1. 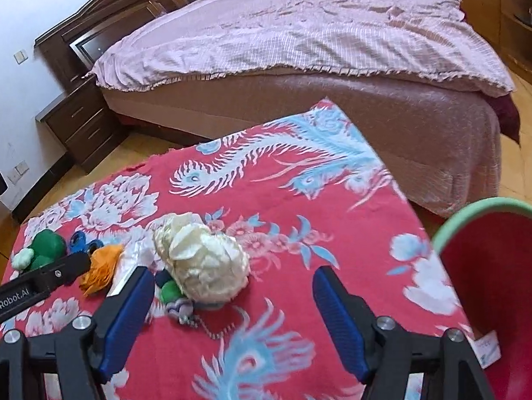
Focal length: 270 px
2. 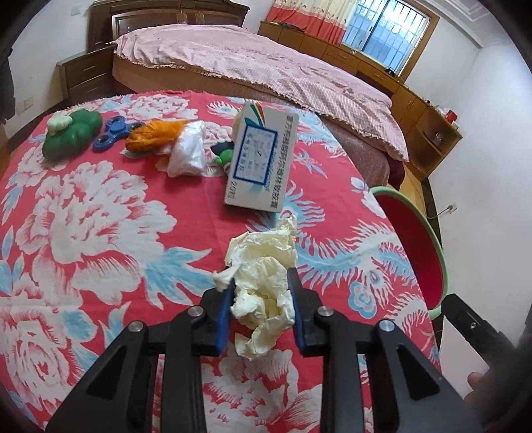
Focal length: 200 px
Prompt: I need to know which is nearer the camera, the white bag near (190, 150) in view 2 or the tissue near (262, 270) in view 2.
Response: the tissue

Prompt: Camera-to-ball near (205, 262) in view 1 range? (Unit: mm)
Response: roughly 159 mm

